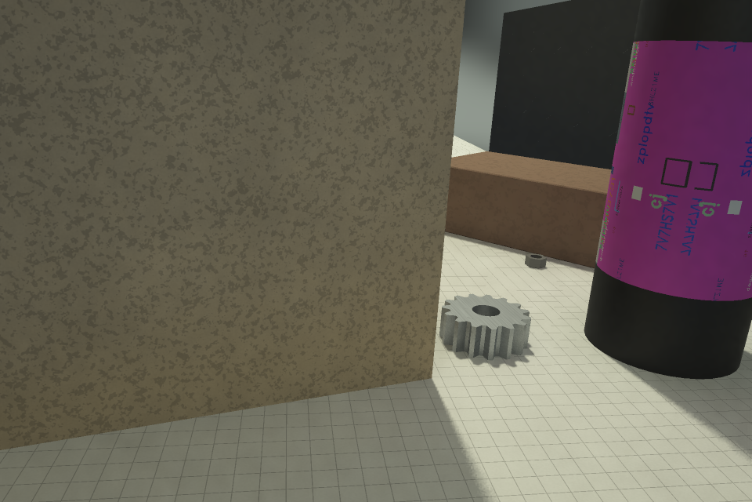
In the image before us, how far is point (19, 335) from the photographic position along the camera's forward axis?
0.200 m

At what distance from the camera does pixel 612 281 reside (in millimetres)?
295

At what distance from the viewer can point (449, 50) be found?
0.226m

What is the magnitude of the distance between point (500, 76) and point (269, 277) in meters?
1.424

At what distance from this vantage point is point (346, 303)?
0.243 m

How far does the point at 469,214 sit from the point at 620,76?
0.636m

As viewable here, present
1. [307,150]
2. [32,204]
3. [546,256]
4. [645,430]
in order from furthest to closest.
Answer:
[546,256] > [645,430] > [307,150] > [32,204]

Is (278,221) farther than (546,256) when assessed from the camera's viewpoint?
No

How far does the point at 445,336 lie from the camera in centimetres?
30.3

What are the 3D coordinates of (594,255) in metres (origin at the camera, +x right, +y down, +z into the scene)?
(0.157, 0.003, 0.431)

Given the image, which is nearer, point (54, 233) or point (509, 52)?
point (54, 233)

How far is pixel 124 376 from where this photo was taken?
0.713ft

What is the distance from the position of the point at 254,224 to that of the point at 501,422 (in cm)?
12.5

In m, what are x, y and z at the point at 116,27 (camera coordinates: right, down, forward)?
(-0.080, -0.068, 0.183)

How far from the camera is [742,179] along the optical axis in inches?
9.99

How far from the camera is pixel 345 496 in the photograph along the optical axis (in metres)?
0.195

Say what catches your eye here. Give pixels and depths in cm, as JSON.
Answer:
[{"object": "nut", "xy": [535, 260], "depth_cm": 42.6}, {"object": "gear", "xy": [485, 330], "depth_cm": 29.0}]

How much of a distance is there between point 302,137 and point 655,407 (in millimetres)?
187
